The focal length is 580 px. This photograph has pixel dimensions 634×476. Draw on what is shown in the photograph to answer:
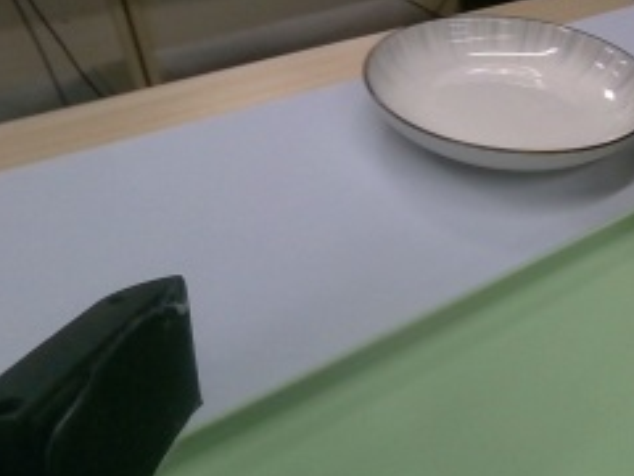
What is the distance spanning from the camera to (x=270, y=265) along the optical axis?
0.910 feet

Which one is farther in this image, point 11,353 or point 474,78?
point 474,78

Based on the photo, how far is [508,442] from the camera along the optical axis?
0.20 metres

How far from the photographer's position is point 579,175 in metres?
0.31

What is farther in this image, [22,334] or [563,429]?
[22,334]

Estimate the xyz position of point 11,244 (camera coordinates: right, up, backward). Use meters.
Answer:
(-0.145, -0.004, -0.302)

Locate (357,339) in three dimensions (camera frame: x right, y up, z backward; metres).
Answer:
(0.018, -0.043, -0.241)

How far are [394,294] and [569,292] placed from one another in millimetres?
79

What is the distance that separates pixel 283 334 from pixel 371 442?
6.5 centimetres

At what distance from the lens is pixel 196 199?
0.32 metres

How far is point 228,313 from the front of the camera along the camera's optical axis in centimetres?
25.8

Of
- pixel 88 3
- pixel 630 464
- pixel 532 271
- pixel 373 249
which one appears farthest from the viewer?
pixel 88 3

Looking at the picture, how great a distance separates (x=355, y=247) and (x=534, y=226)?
0.09m

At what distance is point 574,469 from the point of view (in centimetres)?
18.5

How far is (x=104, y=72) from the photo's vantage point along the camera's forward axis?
146.2 cm

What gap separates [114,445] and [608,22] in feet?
1.72

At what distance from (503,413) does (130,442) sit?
0.531 feet

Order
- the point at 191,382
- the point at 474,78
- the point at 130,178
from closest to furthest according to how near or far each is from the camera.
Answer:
the point at 191,382, the point at 130,178, the point at 474,78

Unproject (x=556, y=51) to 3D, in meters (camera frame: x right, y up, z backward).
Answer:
(0.169, 0.132, -0.390)

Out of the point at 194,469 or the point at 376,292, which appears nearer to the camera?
the point at 194,469

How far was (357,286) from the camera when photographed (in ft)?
0.86

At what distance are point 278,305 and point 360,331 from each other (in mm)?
39

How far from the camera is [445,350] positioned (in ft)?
0.74
